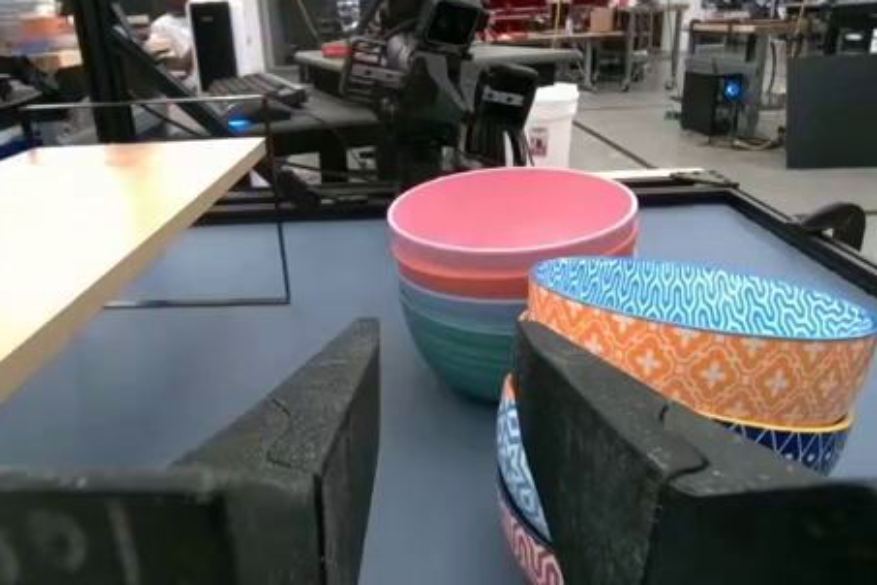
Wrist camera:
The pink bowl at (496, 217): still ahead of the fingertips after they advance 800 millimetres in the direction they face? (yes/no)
no
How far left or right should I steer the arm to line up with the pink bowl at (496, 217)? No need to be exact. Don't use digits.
right sixty-four millimetres
